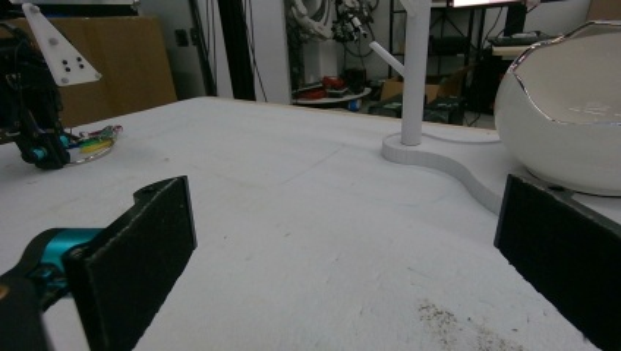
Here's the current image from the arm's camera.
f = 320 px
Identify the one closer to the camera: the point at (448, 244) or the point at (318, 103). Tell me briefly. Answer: The point at (448, 244), it seems.
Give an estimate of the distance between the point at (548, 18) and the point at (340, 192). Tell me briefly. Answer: Roughly 3.39 meters in a straight line.
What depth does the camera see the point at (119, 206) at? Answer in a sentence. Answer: The point at (119, 206) sits about 0.28 meters away.
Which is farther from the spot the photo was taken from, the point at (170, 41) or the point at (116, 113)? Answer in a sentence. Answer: The more distant is the point at (170, 41).
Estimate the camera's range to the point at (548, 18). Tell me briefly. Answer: 2.67 meters or so.
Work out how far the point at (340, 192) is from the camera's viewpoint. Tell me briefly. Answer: Maybe 0.27 meters.
